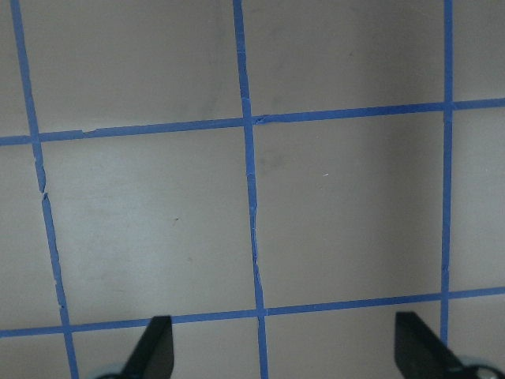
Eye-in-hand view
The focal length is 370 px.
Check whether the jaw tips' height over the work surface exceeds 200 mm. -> Yes
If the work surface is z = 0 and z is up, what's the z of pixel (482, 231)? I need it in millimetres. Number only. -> 0
